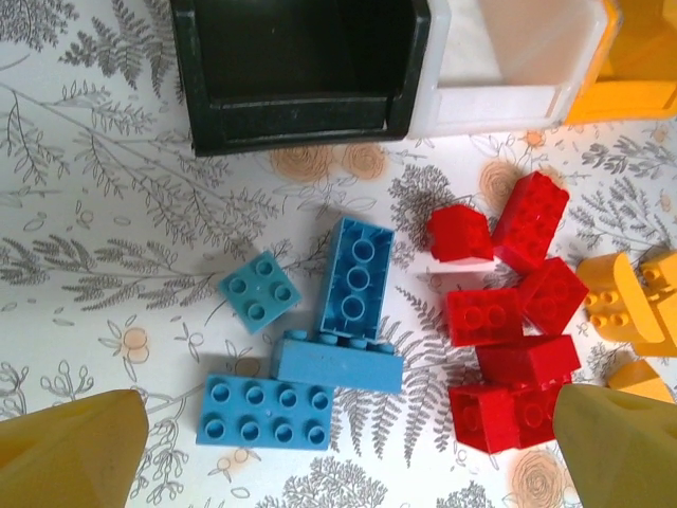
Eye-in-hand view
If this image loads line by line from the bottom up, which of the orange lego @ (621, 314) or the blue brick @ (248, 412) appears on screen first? the blue brick
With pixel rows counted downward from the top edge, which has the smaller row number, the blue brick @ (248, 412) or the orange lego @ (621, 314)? the orange lego
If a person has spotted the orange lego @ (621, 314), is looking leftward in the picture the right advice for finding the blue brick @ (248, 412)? yes
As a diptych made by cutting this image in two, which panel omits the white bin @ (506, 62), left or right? left
